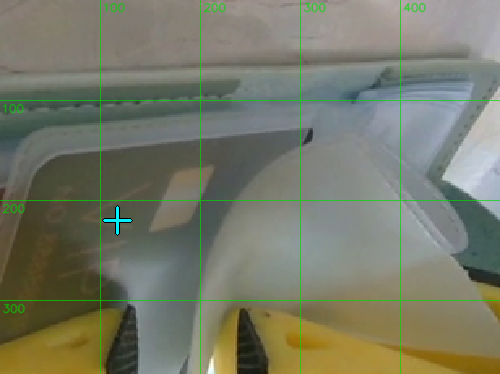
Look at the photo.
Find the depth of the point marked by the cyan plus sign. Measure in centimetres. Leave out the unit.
8.1

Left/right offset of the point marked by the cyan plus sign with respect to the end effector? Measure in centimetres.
left 1.0

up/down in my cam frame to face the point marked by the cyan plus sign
up

